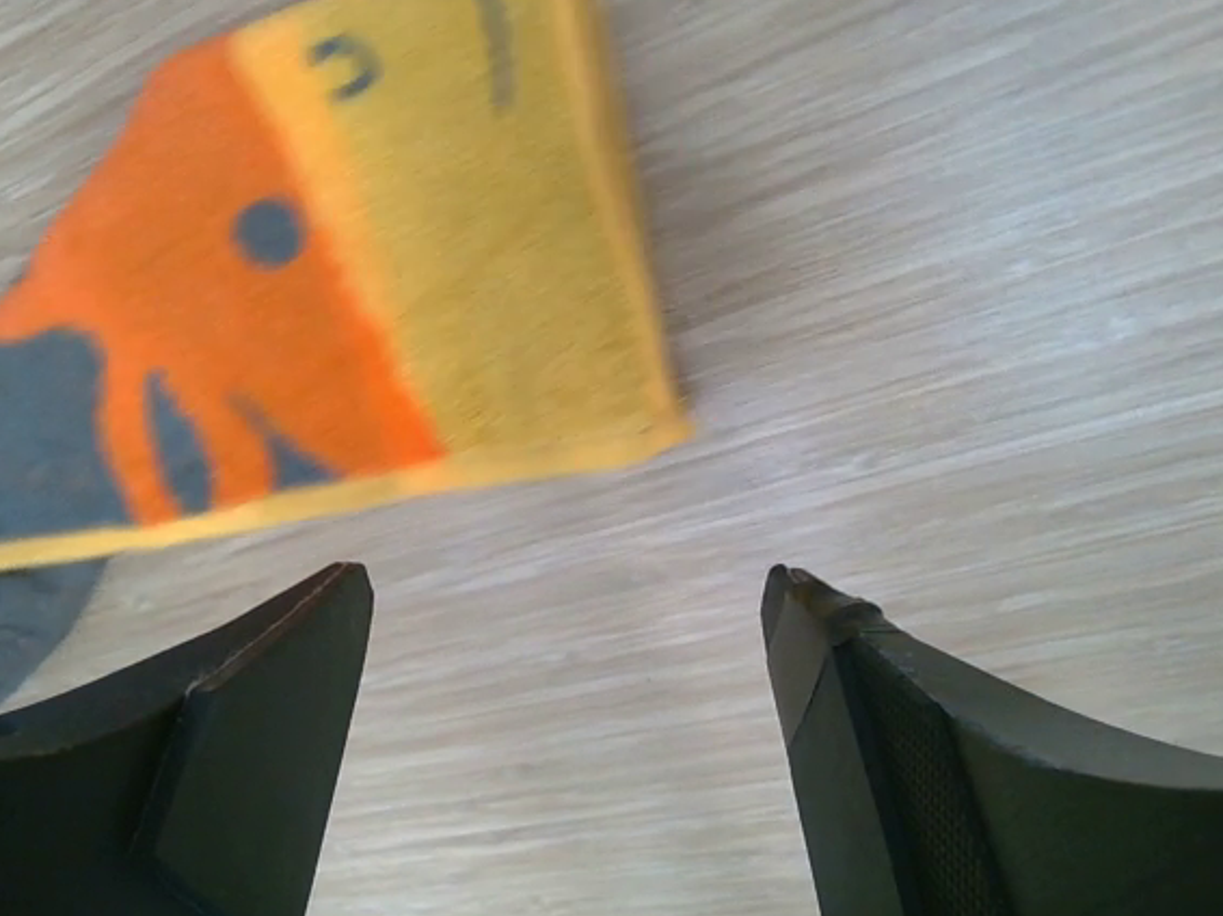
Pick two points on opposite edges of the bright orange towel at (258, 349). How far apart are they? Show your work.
Actual size ≈ 13.0 cm
Opposite edges: (205, 44), (287, 516)
Size in the image = √((287 − 205)² + (516 − 44)²) = 479 px
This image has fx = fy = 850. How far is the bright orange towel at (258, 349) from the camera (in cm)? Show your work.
Distance = focal length × actual size ÷ size in the image = 850 × 13.0 ÷ 479 = 23.1 cm
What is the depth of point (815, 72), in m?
0.185
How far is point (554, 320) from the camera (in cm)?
21.8
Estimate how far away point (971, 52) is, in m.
0.177
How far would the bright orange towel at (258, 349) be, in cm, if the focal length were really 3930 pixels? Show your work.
Distance = focal length × actual size ÷ size in the image = 3930 × 13.0 ÷ 479 = 106.7 cm
